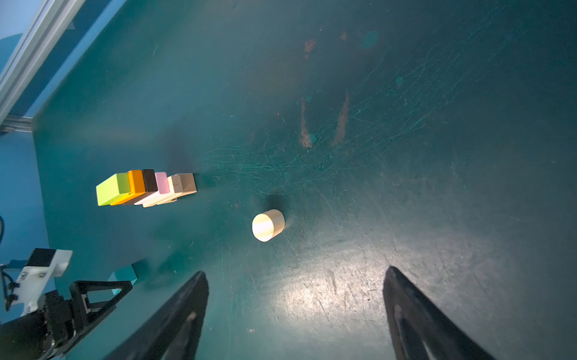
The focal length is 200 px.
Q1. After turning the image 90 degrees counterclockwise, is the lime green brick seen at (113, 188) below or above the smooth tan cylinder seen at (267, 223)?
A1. below

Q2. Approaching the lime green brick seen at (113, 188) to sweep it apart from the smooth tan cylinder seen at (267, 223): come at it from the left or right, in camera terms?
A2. right

